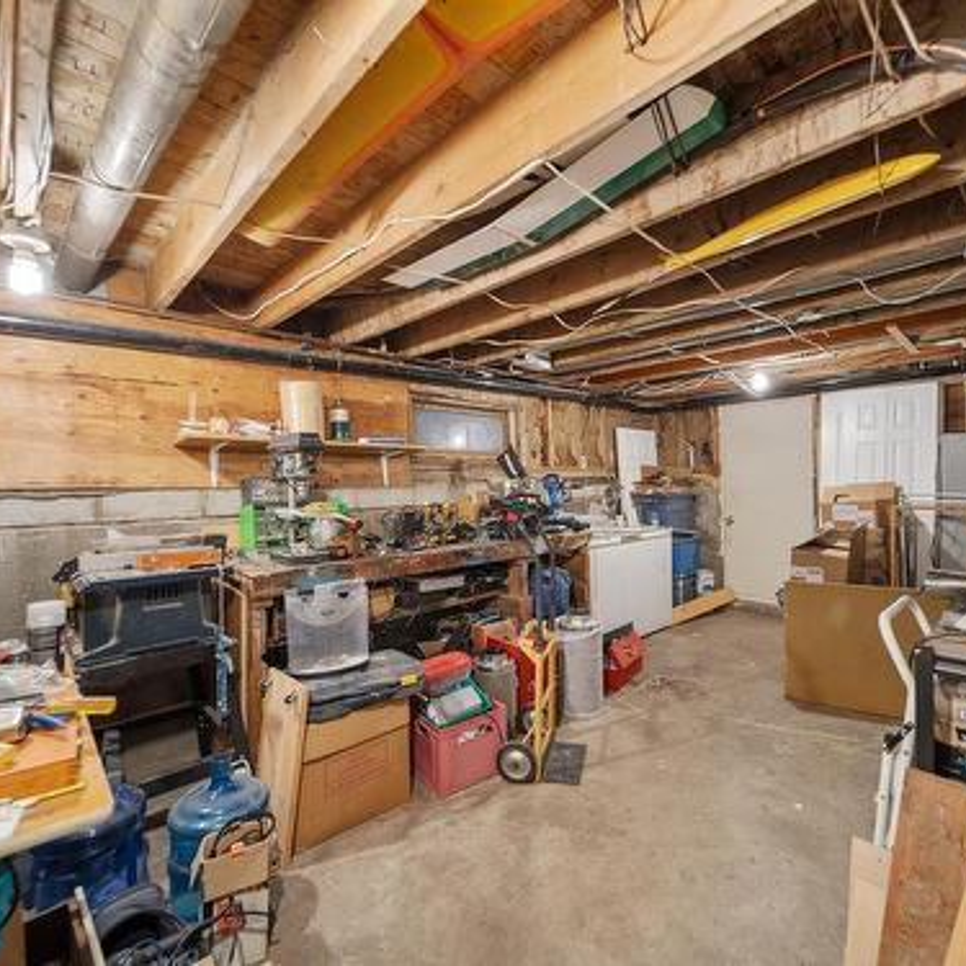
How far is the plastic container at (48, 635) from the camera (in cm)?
188.7
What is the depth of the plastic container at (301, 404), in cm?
278.7
